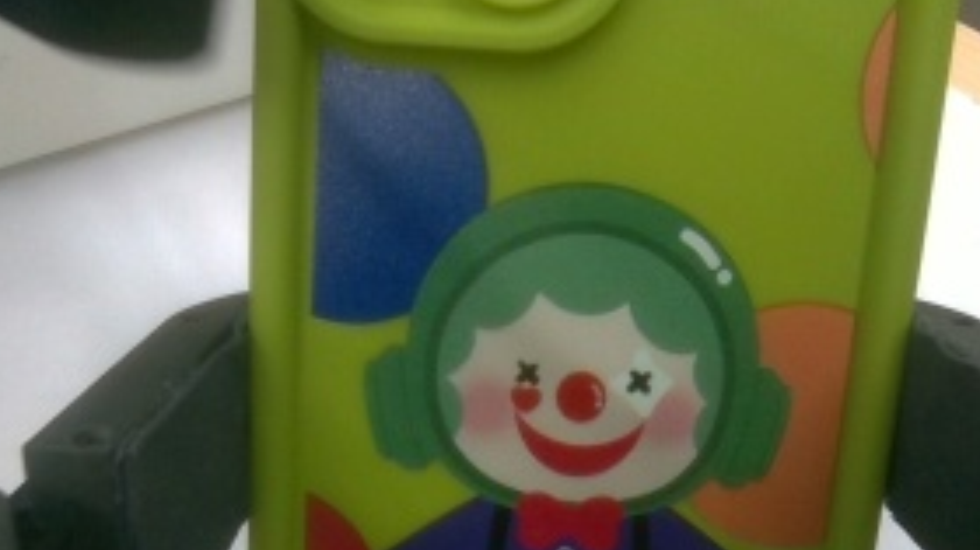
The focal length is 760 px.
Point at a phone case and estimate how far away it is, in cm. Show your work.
Location: (603, 57)
Edges: (252, 277), (910, 282)
Size in pixels = sqrt((910 - 252)**2 + (282 - 277)**2) = 658 px
Real size ~ 7.2 cm
Depth = focal length * real size / size in pixels = 760 * 7.2 / 658 = 8.3 cm
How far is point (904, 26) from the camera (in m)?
0.08
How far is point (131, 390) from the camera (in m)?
0.07
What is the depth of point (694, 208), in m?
0.08
